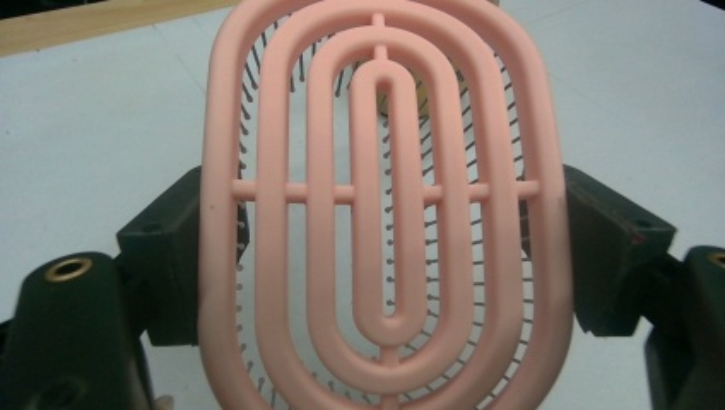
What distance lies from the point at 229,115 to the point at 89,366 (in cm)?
5.1

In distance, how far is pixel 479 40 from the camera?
3.37 inches

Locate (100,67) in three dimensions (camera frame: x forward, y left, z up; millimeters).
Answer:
(260, 186, 98)

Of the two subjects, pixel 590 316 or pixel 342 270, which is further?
pixel 342 270

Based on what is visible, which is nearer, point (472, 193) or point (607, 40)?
point (472, 193)

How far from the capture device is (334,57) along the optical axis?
0.270ft

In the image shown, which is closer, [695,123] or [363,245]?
[363,245]

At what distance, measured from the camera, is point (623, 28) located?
14.39 inches

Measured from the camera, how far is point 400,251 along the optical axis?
0.08m

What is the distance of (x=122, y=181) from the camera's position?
200 millimetres

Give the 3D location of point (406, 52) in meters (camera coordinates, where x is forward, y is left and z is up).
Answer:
(0.085, -0.010, 0.035)

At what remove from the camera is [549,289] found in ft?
0.26

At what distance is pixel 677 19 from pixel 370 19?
0.47m

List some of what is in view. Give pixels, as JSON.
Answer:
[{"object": "brush", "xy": [385, 212]}]

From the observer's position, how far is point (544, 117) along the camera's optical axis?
0.08 m

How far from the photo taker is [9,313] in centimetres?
15.4

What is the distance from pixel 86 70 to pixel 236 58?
0.808 ft

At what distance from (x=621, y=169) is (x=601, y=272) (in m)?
0.21
